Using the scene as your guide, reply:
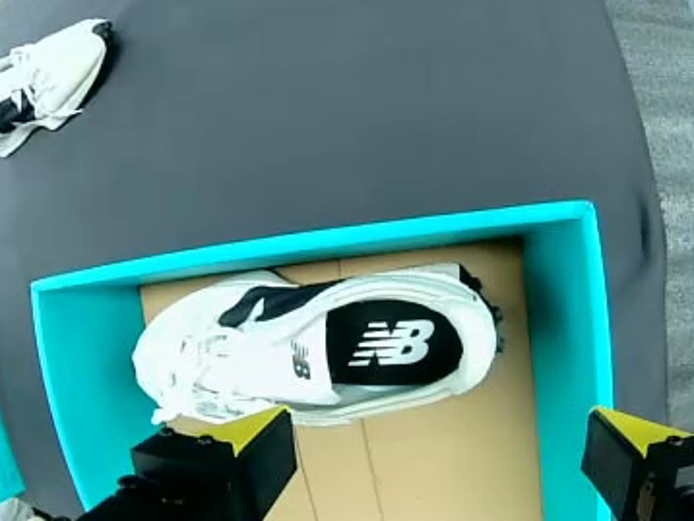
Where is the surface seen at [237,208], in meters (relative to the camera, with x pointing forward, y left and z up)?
(0.355, 0.099, 0.045)

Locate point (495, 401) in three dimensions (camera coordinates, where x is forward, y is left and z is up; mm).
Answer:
(304, -117, -117)

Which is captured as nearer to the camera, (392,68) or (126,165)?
(392,68)

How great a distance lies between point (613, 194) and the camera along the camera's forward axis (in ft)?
0.954

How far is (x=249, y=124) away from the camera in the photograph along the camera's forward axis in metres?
0.356

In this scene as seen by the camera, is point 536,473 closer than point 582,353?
No

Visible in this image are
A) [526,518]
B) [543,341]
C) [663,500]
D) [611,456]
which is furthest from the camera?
[526,518]

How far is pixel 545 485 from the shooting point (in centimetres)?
28.0

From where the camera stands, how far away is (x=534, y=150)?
306 millimetres

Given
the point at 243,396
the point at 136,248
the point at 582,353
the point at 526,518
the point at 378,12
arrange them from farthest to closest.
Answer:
the point at 136,248 → the point at 378,12 → the point at 526,518 → the point at 243,396 → the point at 582,353

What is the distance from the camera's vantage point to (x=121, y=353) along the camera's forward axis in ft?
1.082

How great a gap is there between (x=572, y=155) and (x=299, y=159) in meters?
0.234

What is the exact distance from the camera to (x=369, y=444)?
324 mm

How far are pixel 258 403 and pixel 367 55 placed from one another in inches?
11.63

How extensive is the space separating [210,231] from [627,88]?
406 mm

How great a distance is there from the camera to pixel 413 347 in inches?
10.57

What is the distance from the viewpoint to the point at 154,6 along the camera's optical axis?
1.287ft

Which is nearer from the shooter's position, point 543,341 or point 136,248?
point 543,341

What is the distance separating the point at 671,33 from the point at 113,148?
2.004 ft

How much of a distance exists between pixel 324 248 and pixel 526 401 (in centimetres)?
21.8

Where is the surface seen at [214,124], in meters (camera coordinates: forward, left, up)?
(0.364, 0.132, 0.126)

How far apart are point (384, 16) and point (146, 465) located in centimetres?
38.2

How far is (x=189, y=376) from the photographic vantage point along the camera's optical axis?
0.850 ft
